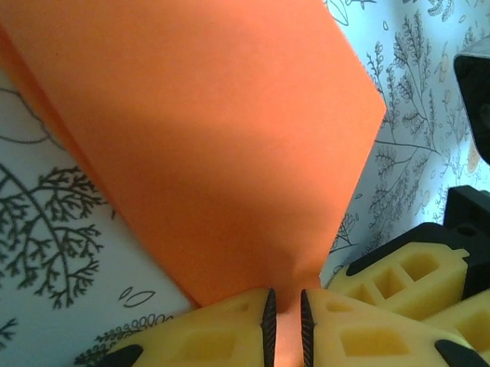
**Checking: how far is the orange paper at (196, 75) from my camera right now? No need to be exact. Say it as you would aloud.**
Six centimetres.

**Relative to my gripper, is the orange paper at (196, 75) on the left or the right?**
Left.

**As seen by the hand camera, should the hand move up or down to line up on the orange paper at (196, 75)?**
Up.

